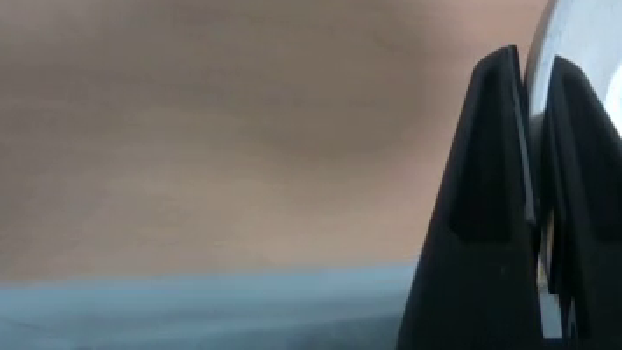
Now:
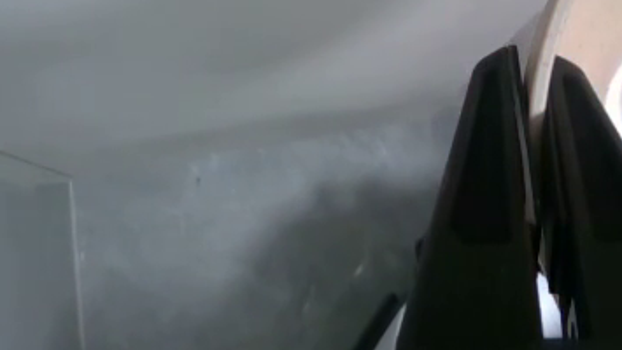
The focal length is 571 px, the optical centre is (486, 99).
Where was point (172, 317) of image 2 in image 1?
out of view
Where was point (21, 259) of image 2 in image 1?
out of view
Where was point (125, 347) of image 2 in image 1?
out of view
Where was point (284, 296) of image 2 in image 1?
out of view
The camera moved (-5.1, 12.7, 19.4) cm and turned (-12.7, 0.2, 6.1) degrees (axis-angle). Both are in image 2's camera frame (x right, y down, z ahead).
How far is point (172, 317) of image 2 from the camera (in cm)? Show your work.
In image 1: out of view, so can't triangulate
Depth by eye ≈ 68.5 cm
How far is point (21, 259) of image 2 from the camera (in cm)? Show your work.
In image 1: out of view, so can't triangulate
Depth by eye ≈ 53.3 cm
